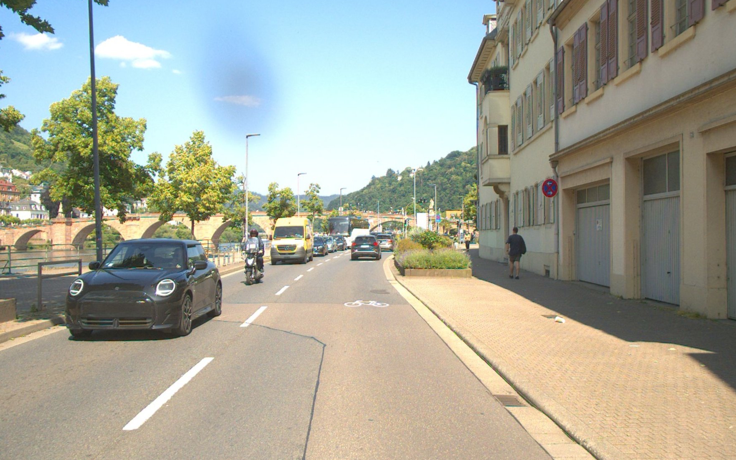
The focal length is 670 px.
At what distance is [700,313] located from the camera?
1192cm

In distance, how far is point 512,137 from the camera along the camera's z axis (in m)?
30.8

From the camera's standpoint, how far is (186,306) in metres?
10.3

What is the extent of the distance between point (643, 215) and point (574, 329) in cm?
594

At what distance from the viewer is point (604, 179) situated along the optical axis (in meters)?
17.2

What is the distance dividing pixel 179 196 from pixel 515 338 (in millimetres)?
37495

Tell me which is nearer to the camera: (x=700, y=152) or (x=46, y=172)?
(x=700, y=152)

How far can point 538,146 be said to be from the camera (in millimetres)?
24945

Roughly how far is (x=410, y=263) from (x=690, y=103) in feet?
44.8

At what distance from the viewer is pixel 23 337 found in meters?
9.86

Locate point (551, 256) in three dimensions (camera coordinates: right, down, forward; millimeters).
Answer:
(6113, 850, 22409)

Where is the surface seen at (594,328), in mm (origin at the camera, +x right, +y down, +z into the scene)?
(3709, 1535, 11057)

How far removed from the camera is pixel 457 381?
7165mm

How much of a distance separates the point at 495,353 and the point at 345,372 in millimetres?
2165

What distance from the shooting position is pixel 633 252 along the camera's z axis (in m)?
15.6

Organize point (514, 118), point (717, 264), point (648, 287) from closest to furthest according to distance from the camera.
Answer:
point (717, 264), point (648, 287), point (514, 118)

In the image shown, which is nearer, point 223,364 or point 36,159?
point 223,364

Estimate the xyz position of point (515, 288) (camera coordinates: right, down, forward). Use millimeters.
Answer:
(4188, 1571, 19160)

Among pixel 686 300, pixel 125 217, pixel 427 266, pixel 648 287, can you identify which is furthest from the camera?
pixel 125 217

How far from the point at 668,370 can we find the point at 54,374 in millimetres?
6748

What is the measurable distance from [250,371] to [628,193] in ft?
37.0

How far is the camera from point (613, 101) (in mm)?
16707

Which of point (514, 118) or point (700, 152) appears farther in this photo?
point (514, 118)
